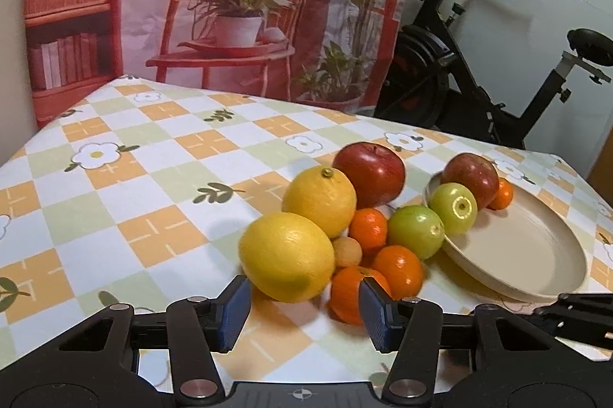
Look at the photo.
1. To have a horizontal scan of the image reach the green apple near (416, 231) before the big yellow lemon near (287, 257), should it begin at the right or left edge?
Right
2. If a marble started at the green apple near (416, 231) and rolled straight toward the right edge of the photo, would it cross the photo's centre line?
No
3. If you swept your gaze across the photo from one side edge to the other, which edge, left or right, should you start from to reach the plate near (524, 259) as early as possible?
Right
